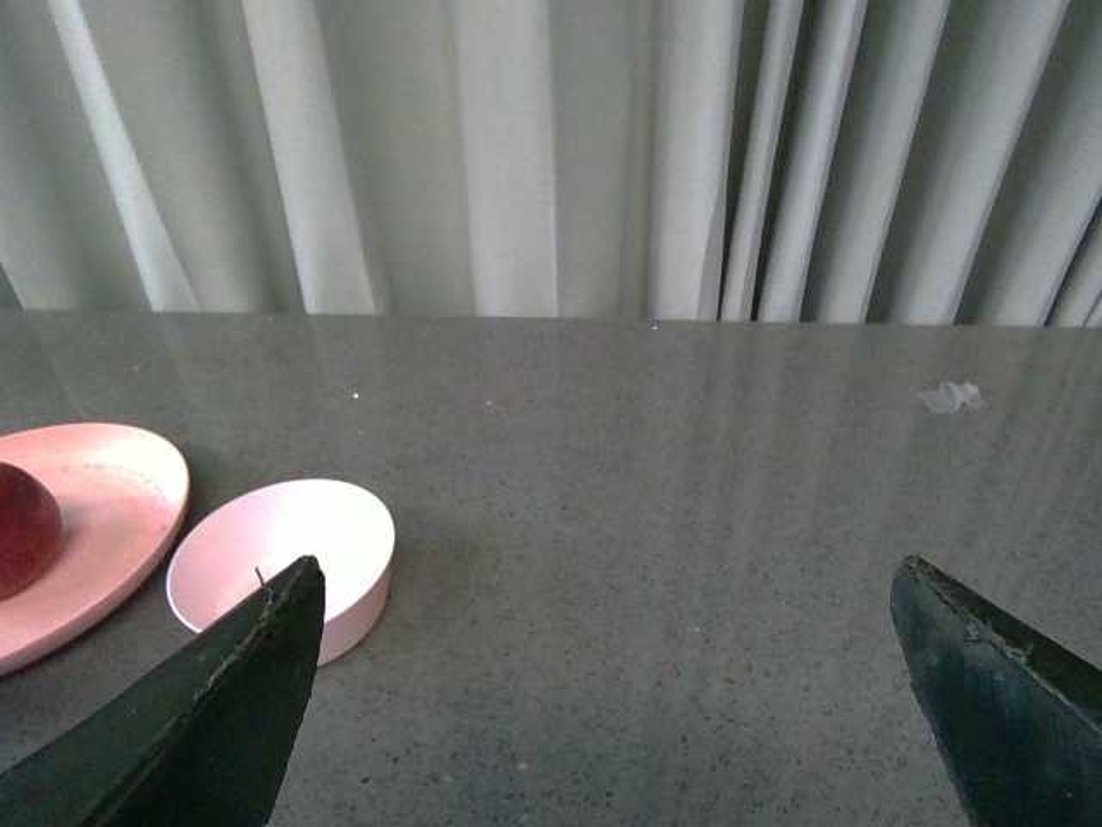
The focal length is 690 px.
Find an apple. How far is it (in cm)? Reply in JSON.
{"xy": [28, 507], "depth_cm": 40.3}
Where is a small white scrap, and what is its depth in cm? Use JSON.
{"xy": [942, 400], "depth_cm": 59.1}
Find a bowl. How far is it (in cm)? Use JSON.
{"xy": [334, 521], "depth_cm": 42.8}
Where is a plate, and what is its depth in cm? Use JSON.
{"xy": [116, 478], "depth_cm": 49.7}
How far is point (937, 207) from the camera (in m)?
0.65
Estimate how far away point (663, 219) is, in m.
0.66
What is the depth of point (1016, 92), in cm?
57.1
